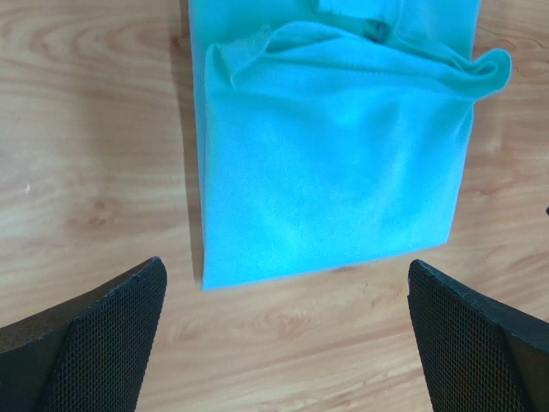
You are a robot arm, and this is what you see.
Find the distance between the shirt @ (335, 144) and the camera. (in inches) ~11.5 in
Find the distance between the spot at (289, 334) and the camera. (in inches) ~13.8 in
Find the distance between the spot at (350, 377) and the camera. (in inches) ~15.4 in
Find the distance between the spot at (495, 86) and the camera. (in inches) ~11.3 in
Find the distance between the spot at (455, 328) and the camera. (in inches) ~4.1 in
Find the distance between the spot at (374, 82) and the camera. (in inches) ~11.0 in
